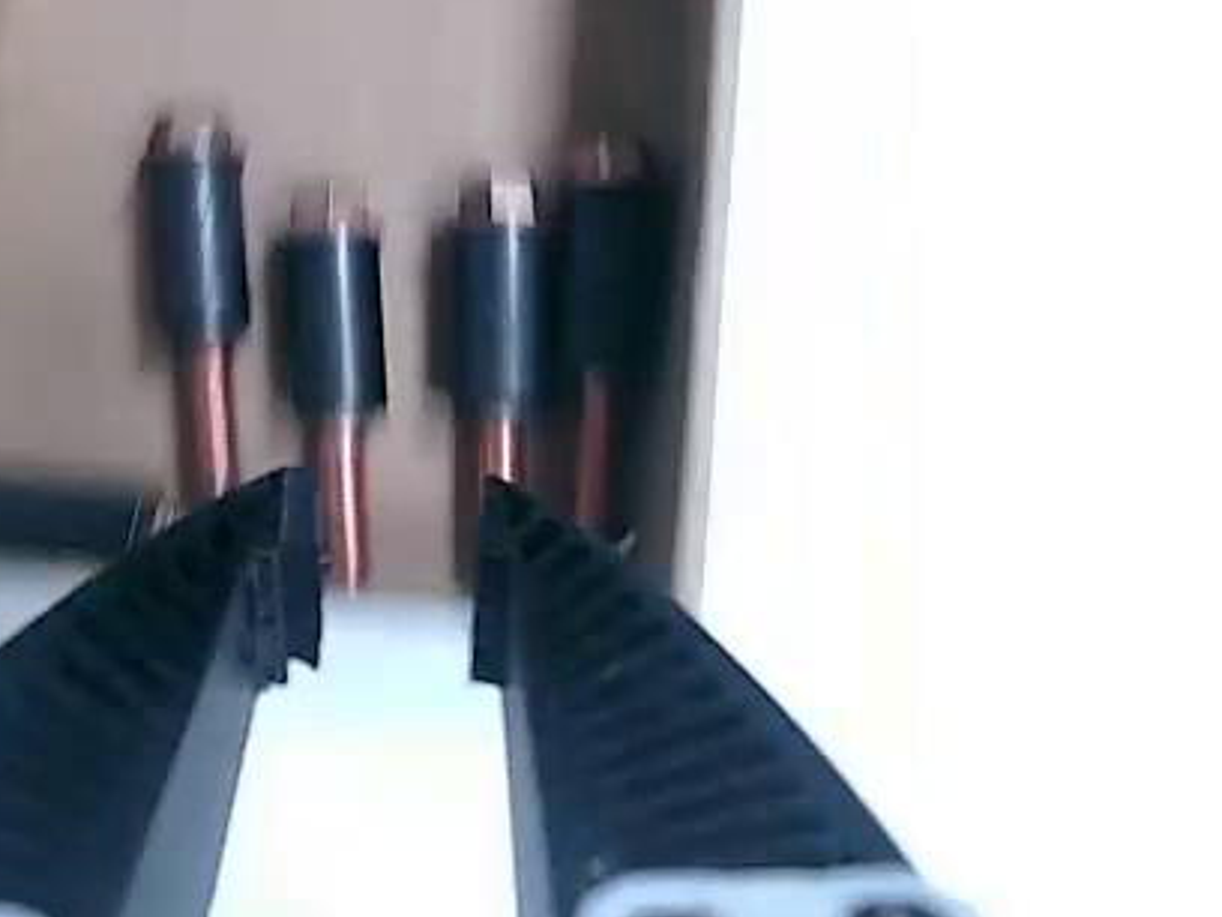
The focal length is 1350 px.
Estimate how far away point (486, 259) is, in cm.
25.0
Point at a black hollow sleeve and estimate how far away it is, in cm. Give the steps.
Pixel: (327, 271)
Edge pixels: (329, 232), (335, 414)
Apparent size = sqrt((335 - 329)^2 + (414 - 232)^2) = 182 px
True size ≈ 3.4 cm
Depth = focal length * true size / apparent size = 1350 * 3.4 / 182 = 25.2 cm
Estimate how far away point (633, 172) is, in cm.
25.1
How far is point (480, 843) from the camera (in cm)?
24.8
